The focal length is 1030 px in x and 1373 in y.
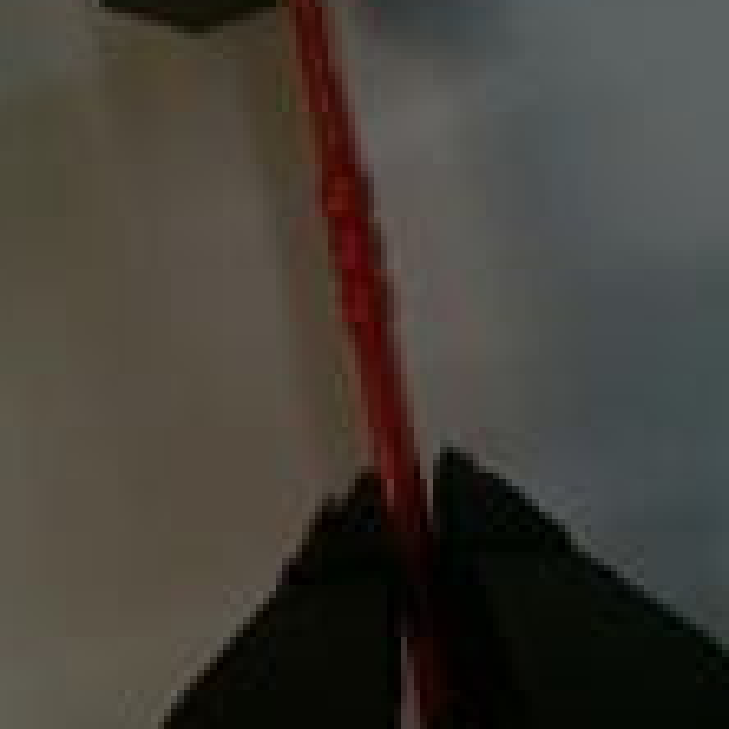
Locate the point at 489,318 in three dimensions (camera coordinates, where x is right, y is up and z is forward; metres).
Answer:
(0.020, 0.005, 0.165)

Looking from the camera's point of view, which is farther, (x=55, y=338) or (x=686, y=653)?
(x=55, y=338)

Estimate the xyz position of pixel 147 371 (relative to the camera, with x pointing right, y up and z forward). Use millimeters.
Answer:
(-37, -1, 175)

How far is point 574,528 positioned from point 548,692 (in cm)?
8.2

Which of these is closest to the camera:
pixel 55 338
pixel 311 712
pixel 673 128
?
pixel 311 712

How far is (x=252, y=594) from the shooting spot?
17.7 cm

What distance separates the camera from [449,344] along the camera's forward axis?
0.167 m

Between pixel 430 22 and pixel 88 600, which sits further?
pixel 88 600

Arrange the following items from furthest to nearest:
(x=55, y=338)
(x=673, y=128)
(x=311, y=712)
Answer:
(x=55, y=338) → (x=673, y=128) → (x=311, y=712)

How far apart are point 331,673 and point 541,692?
19 millimetres

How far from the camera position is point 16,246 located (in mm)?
177

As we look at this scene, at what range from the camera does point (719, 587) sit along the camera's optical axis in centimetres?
16.4

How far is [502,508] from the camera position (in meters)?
0.121

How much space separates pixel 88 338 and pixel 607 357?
8.7 centimetres

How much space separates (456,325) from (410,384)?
0.010m

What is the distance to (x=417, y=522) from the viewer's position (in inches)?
4.71

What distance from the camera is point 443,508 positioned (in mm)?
123

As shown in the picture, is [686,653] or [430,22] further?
[430,22]

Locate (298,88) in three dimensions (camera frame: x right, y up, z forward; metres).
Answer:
(-0.010, 0.033, 0.167)

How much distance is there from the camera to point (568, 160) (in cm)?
16.0

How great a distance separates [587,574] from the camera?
0.344ft

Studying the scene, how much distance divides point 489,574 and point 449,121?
0.072 m

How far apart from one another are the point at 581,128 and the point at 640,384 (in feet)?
0.103
